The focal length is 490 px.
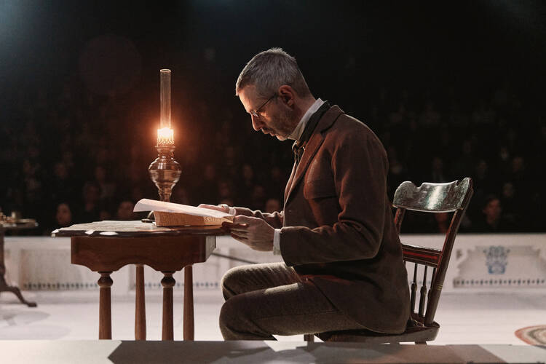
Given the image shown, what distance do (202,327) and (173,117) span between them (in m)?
2.75

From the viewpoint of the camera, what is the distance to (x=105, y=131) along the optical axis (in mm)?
5363

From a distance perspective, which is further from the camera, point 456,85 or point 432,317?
point 456,85

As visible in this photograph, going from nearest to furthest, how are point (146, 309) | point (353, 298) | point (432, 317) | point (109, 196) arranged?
point (353, 298), point (432, 317), point (146, 309), point (109, 196)

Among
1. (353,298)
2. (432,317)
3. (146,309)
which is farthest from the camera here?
(146,309)

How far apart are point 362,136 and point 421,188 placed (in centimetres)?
61

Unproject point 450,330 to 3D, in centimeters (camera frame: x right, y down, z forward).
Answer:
(122, 101, 334)

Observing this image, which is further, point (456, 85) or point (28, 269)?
point (456, 85)

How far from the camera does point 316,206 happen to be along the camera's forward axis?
1.41 meters

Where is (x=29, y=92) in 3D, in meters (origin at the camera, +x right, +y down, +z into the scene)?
(-2.69, -0.99, 5.41)

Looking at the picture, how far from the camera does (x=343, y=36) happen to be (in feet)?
18.4

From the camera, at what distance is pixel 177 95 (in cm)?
554

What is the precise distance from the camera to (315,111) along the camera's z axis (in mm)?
1480

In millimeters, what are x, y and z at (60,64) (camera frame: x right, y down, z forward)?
(-2364, -1305, 5426)

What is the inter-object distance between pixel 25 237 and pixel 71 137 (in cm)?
144

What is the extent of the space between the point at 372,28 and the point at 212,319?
376 cm

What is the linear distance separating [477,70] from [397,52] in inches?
36.6

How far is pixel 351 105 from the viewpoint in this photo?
218 inches

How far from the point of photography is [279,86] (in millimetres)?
1469

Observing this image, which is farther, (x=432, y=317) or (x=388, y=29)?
(x=388, y=29)

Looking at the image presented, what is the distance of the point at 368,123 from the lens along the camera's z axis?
5.53m

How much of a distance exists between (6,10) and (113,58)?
126 cm

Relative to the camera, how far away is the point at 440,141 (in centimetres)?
548
